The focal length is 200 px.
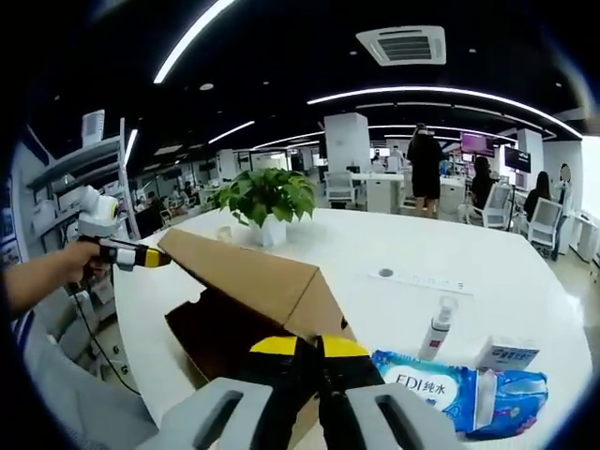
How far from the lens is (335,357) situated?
0.265ft

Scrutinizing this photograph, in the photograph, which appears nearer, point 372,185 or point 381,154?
point 372,185

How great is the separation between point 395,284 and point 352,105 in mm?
5561

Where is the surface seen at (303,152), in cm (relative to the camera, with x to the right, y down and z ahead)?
(-15.3, -263.6, 548.4)

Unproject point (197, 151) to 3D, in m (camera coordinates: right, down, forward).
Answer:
(-3.643, -2.941, 5.285)

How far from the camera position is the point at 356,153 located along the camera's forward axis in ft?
16.431

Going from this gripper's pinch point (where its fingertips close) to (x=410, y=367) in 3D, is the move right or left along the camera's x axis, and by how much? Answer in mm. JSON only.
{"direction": "right", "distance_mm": 131}

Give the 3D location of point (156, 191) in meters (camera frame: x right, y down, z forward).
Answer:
(-4.784, -1.549, 4.739)

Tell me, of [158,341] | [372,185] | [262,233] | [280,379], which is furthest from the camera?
[372,185]

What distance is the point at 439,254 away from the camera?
54.9cm

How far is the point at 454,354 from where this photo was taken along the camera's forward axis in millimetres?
229

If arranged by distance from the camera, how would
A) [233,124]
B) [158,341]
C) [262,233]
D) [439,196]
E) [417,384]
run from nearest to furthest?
[417,384], [158,341], [262,233], [439,196], [233,124]

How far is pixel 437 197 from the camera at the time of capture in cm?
225.9

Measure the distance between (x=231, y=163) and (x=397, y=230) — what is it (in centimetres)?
615.5

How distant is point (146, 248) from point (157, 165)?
675.9 centimetres

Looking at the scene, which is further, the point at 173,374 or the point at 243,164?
the point at 243,164

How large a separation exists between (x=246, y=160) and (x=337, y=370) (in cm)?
638.7

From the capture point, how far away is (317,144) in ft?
17.844

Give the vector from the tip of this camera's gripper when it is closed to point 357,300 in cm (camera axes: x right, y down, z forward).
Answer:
(9.8, 7.7, 29.1)

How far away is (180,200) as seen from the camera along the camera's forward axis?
493.7cm

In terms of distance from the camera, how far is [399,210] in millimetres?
3019

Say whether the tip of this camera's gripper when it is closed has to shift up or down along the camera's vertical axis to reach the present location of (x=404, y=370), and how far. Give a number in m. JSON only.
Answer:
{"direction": "down", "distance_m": 0.124}

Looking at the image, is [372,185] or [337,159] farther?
[337,159]

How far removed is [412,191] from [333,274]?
2.756m

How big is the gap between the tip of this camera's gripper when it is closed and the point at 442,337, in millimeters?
211

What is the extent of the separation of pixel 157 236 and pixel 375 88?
13.720 ft

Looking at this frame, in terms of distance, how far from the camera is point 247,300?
0.109 meters
